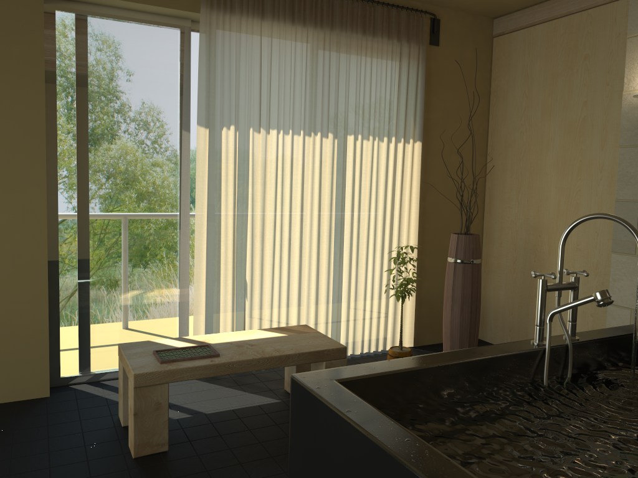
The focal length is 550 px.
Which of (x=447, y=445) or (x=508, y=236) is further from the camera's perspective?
(x=508, y=236)

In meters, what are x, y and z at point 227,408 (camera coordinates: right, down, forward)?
(-0.52, 1.01, 3.12)

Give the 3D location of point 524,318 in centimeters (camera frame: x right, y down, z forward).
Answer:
(159, 68, 426)

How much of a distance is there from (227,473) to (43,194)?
72.9 inches

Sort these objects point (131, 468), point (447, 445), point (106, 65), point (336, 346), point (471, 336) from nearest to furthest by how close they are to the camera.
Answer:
point (447, 445) → point (131, 468) → point (336, 346) → point (106, 65) → point (471, 336)

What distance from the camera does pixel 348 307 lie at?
4057mm

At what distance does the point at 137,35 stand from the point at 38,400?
88.8 inches

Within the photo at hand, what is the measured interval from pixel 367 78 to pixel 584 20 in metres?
1.51

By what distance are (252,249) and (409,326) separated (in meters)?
1.46

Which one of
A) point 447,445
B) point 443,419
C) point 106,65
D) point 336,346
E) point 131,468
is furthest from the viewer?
point 106,65

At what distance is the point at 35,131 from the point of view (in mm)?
3072

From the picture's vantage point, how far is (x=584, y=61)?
377cm

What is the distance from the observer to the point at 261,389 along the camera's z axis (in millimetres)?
3415

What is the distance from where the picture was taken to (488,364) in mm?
1753

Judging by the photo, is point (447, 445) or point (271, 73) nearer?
point (447, 445)

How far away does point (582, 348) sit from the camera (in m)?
1.95

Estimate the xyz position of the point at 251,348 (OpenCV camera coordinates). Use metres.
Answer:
(-0.36, 0.63, 2.92)

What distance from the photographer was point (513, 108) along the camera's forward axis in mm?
4330

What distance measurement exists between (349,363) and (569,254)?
173cm

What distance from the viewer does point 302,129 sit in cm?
378

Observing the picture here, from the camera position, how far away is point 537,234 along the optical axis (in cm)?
414

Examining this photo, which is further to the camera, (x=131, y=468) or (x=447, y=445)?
(x=131, y=468)

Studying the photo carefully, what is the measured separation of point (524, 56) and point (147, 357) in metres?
3.44
